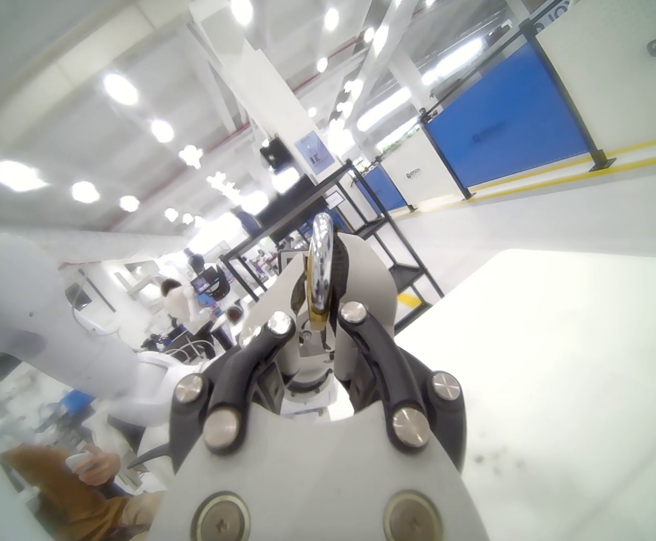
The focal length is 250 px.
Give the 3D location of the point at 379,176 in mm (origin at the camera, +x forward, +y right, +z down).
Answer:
(4472, 954, -1711)

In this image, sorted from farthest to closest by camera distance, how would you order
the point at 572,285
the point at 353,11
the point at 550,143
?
the point at 353,11 → the point at 550,143 → the point at 572,285

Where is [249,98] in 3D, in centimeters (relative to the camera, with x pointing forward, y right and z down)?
(310.8, -102.4, -224.6)

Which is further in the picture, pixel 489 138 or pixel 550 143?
pixel 489 138

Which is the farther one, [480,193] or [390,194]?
[390,194]

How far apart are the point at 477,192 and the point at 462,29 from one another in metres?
4.929

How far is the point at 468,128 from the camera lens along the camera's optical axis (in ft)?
7.877

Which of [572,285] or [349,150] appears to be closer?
[572,285]

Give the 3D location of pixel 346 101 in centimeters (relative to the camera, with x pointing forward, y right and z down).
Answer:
(579.3, 45.8, -408.1)

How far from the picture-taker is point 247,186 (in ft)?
20.904

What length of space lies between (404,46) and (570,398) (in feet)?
22.850

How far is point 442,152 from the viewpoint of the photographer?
9.489 feet

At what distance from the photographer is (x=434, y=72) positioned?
5.251m

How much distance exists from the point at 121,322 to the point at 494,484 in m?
6.582

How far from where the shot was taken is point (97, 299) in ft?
16.237

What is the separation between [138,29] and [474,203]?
4.057 m

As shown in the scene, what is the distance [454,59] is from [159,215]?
7.626m

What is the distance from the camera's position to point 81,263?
4611 mm

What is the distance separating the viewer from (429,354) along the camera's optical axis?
50.5cm

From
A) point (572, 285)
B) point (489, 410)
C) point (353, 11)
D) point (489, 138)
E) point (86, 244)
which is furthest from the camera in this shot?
point (86, 244)

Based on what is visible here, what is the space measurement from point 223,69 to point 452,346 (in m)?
4.118

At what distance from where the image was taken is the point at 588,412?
262 mm

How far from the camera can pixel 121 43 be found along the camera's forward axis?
2238 millimetres
